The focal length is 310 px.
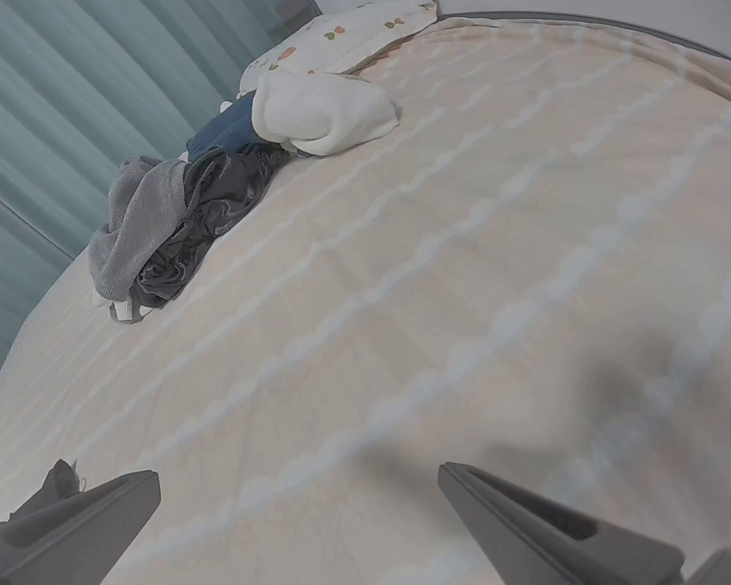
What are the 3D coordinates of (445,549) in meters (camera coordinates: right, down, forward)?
(0.040, 0.107, 0.107)

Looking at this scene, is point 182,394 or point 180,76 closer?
point 182,394

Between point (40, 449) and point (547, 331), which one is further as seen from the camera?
point (40, 449)

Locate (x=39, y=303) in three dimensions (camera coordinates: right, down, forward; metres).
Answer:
(-1.534, 0.016, 0.946)

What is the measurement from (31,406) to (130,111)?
1.33 metres

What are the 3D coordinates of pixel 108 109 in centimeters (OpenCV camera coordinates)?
(-109.4, -87.6, 96.5)

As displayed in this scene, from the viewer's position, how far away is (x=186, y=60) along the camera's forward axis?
1032 mm

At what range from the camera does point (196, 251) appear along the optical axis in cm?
34.8

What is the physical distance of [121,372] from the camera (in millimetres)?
279

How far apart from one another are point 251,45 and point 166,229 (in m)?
1.36

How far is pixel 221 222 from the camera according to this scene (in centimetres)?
36.4

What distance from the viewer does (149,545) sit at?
5.48 inches

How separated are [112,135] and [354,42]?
1.26 m

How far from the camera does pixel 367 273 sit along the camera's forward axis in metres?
0.22

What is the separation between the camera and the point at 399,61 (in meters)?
0.51

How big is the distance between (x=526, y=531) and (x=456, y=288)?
14.2 cm

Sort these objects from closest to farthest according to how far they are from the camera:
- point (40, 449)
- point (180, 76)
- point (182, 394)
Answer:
point (182, 394) → point (40, 449) → point (180, 76)

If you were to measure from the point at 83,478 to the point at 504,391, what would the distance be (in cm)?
39.0

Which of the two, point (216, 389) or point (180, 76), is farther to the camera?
point (180, 76)

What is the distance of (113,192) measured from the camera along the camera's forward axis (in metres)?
0.29

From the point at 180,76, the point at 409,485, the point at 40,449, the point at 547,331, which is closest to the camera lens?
the point at 409,485

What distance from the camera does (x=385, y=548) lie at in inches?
4.49

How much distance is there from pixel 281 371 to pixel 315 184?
22.7 centimetres
